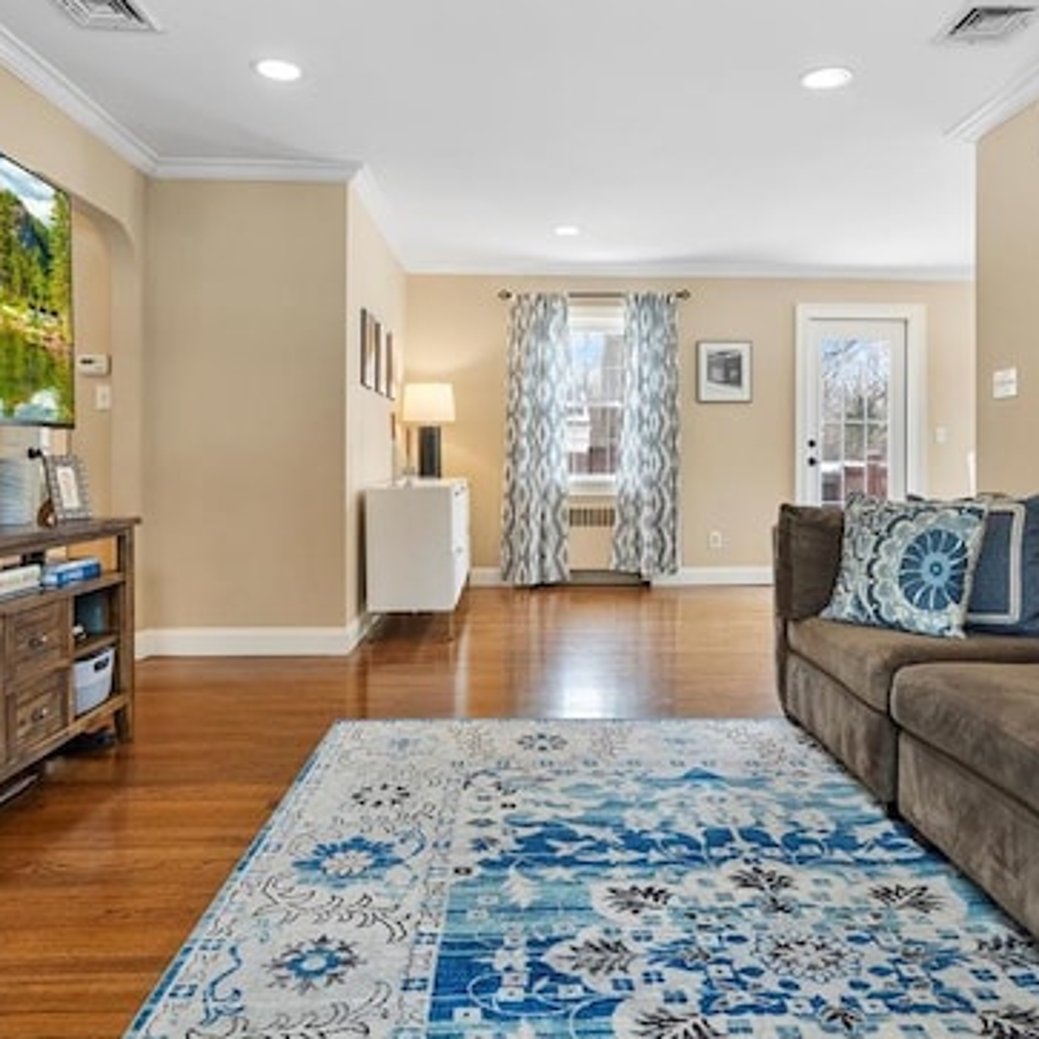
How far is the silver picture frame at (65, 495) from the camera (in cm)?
276.1
